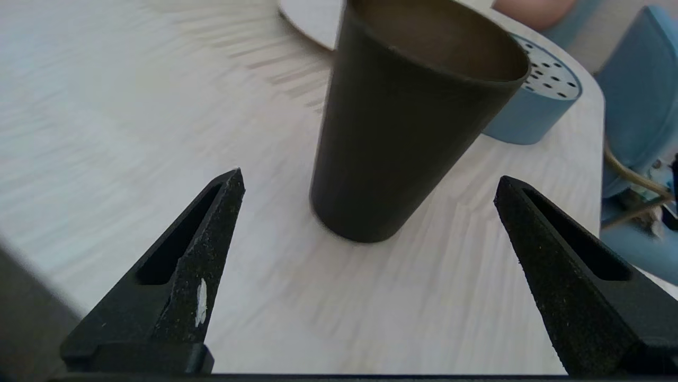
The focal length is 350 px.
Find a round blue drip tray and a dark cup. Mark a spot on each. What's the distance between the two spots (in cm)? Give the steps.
Round blue drip tray: at (540, 100), depth ~ 28.8 cm
Dark cup: at (407, 117), depth ~ 13.4 cm
Difference in the image plane ~ 15.1 cm
Depth difference = 28.8 - 13.4 = 15.4 cm
Distance = sqrt(difference in the image plane**2 + depth difference**2) = sqrt(15.1**2 + 15.4**2) = 21.6 cm
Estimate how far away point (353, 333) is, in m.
0.172
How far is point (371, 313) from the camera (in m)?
0.180
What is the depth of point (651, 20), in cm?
78.9
